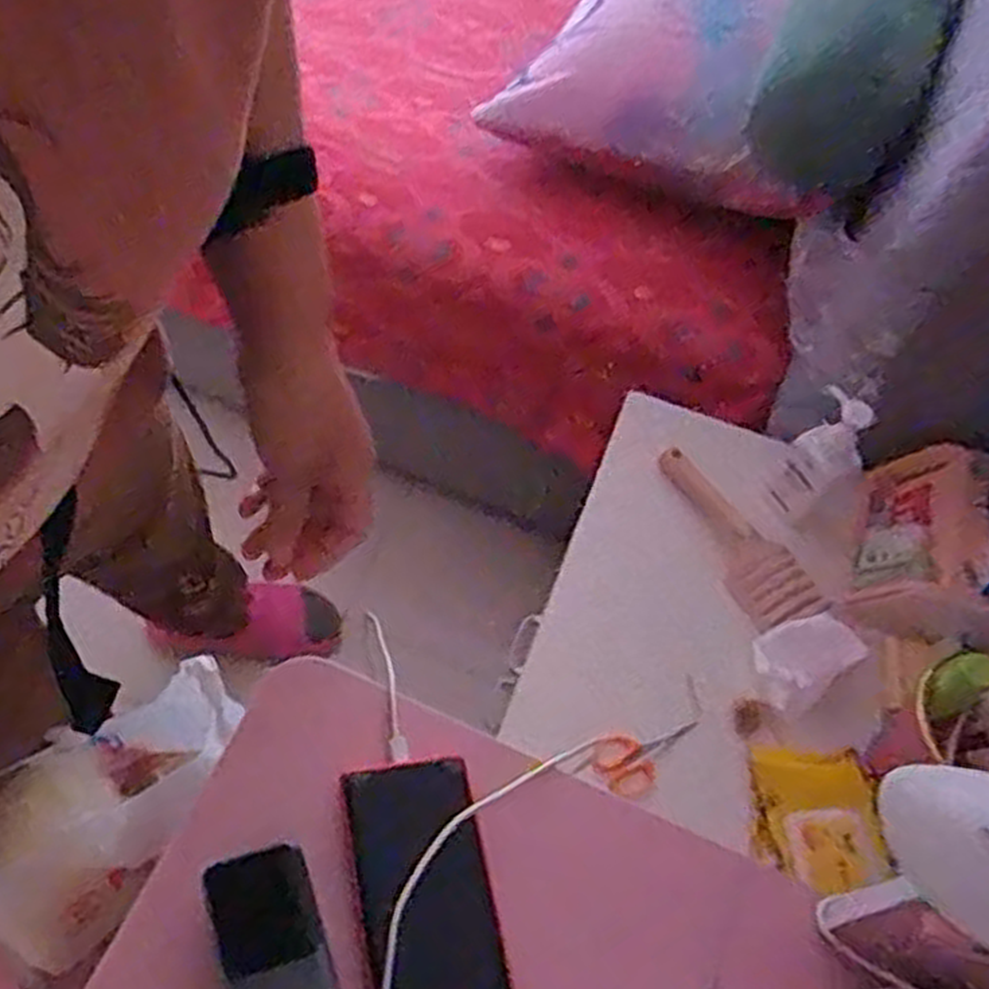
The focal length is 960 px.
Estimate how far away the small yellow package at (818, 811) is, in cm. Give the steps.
Endpoints: (818, 753), (819, 898)
Real size ≈ 11.9 cm
Apparent size = √((819 - 818)² + (898 - 753)²) = 145 px
Depth = focal length × real size / apparent size = 960 × 11.9 / 145 = 78.8 cm
